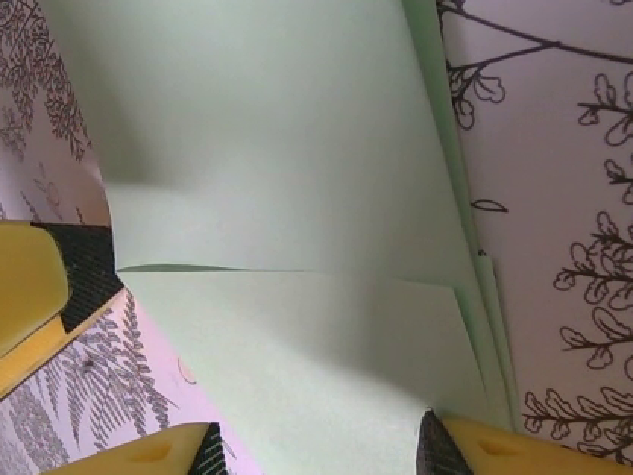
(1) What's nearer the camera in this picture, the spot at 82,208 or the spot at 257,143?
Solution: spot at 257,143
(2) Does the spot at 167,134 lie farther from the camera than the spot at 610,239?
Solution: Yes.
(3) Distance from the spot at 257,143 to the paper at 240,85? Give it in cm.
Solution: 1.0
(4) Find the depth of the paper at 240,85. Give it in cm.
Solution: 10.1
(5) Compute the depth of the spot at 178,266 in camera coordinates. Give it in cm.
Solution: 13.0
